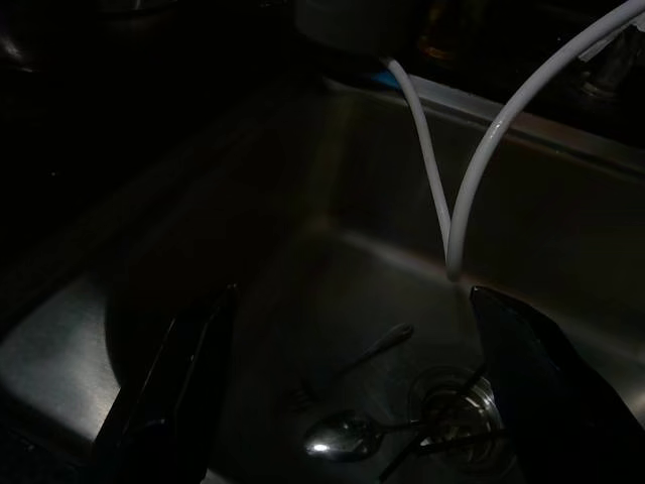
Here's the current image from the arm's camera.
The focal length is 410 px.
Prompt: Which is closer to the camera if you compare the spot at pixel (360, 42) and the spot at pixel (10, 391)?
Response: the spot at pixel (10, 391)

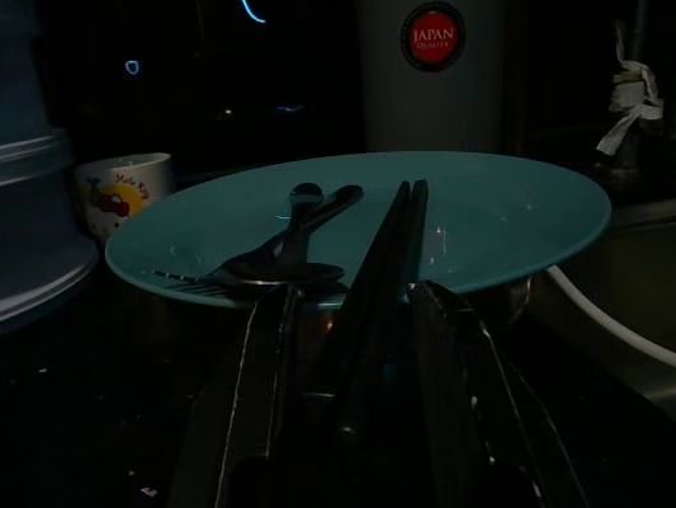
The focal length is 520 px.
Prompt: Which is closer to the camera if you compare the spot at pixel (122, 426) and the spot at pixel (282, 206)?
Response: the spot at pixel (122, 426)

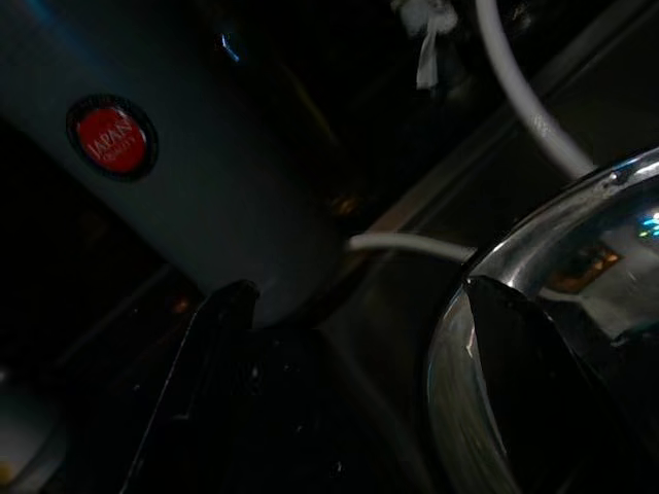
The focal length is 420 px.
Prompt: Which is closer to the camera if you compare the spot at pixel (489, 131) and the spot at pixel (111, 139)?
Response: the spot at pixel (111, 139)

